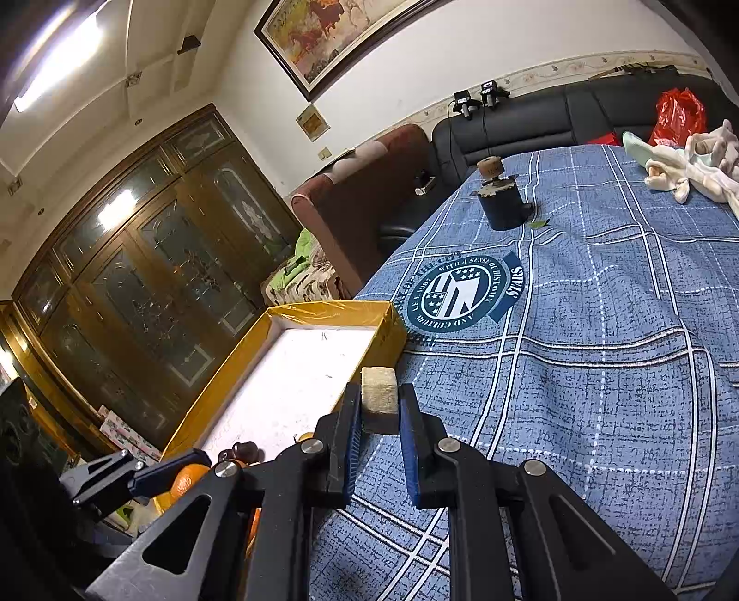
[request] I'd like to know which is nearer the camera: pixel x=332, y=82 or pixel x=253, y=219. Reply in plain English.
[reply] When pixel x=332, y=82 and pixel x=253, y=219 are compared by distance to the camera, the closer is pixel x=332, y=82.
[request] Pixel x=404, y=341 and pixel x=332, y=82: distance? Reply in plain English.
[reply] The estimated distance from pixel x=332, y=82 to pixel x=404, y=341 is 2.16 meters.
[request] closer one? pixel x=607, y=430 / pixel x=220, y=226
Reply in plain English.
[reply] Weighing pixel x=607, y=430 against pixel x=220, y=226 for camera distance, the nearer is pixel x=607, y=430.
